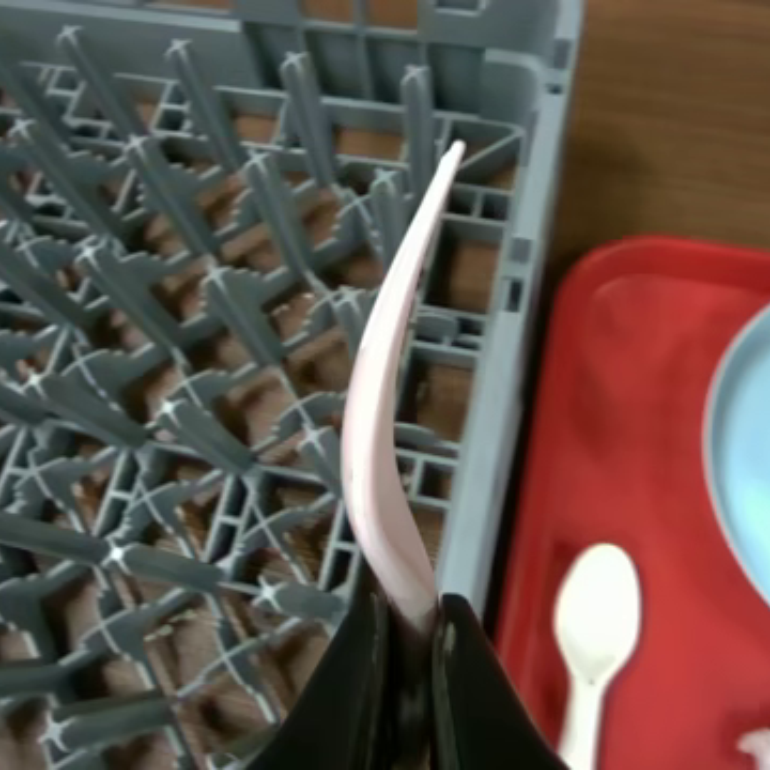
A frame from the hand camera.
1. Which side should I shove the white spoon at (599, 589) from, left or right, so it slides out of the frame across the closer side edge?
left
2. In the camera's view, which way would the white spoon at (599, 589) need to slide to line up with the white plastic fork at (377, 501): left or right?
left
